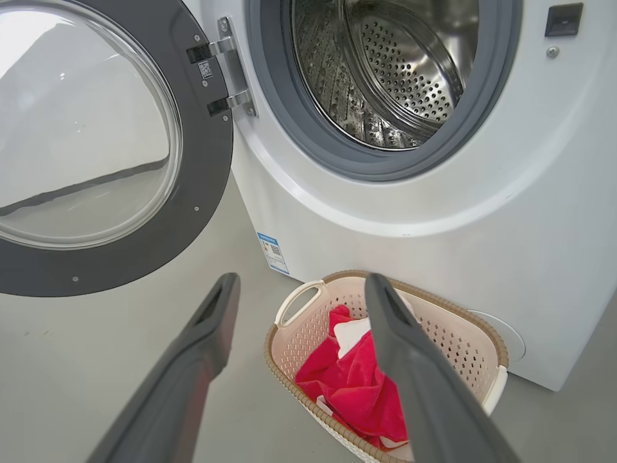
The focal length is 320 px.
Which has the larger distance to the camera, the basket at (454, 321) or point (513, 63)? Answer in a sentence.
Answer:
That's the basket at (454, 321).
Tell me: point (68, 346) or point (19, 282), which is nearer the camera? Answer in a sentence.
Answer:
Point (19, 282) is the nearer one.
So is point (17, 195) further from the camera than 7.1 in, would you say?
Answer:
yes
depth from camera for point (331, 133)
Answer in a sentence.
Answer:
It's about 21 in away.
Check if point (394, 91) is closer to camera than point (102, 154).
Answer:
no
